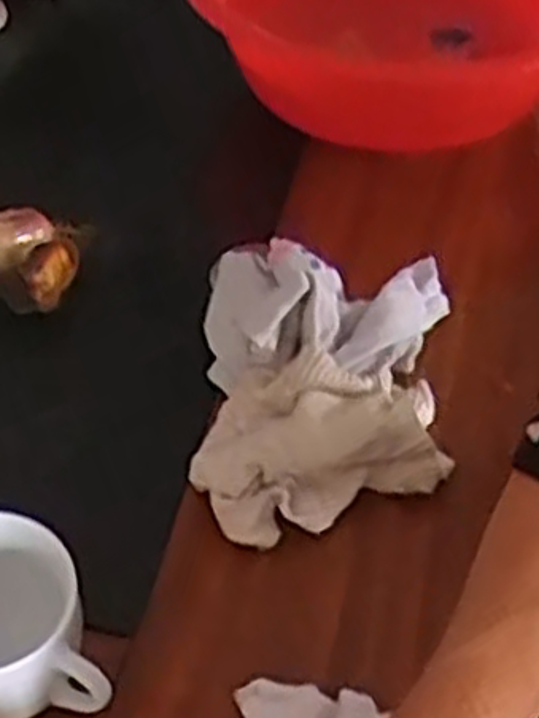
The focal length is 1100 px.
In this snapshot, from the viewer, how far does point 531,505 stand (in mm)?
386

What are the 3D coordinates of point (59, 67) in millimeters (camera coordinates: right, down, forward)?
(-180, -251, 936)

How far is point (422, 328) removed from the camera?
23.85 inches

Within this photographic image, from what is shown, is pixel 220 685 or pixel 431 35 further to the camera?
pixel 431 35

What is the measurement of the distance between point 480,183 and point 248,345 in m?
0.248

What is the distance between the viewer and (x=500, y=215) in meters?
0.724

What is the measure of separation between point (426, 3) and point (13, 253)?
0.373 metres

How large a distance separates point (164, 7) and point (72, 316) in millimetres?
437

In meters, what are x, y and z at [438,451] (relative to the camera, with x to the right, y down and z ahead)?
(0.083, 0.046, 0.552)

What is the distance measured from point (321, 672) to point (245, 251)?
254 millimetres

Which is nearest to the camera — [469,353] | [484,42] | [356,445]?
[356,445]

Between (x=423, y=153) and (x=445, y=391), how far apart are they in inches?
8.41

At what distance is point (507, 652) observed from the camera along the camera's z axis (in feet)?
1.182

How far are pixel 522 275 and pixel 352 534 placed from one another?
230 mm

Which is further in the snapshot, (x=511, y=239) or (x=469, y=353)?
(x=511, y=239)

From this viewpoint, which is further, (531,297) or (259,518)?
(531,297)

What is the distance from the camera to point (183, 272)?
72.3cm

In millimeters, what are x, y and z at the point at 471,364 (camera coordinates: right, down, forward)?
(110, 3, 613)

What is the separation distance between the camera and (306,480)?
541mm

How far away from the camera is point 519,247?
2.307ft

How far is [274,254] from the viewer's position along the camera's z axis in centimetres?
61.7

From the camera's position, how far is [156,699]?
1.553ft

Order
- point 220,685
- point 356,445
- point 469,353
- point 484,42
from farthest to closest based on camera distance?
point 484,42, point 469,353, point 356,445, point 220,685
